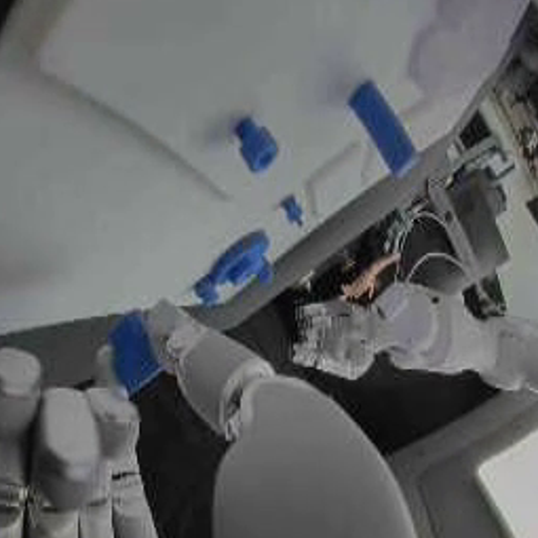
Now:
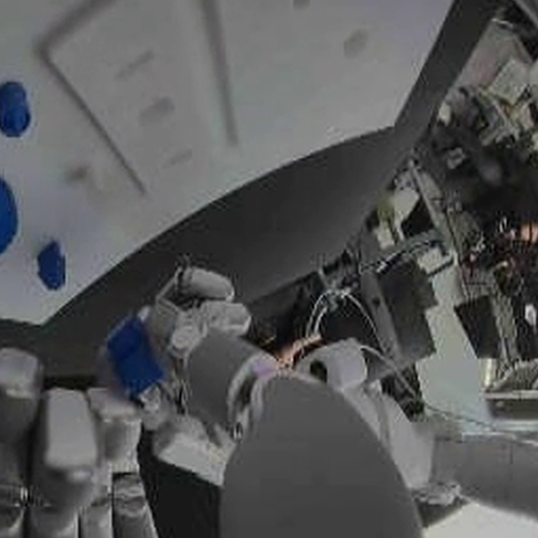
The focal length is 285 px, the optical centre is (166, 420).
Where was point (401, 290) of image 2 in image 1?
[471, 200]
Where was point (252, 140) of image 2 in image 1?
[372, 178]
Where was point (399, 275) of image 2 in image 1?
[467, 185]
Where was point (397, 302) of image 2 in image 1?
[468, 213]
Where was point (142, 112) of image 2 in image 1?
[334, 193]
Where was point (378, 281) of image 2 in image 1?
[448, 195]
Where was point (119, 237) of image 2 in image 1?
[291, 240]
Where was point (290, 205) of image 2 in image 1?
[383, 189]
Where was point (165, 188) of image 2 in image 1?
[325, 213]
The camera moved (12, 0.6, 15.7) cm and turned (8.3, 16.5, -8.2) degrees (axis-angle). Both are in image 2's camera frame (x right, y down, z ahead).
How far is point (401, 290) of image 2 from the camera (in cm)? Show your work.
In image 1: (471, 200)
Lens distortion: too large to triangulate
Depth ≈ 100.5 cm
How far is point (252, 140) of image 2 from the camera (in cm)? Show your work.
In image 1: (372, 178)
Lens distortion: too large to triangulate
Depth ≈ 15.4 cm
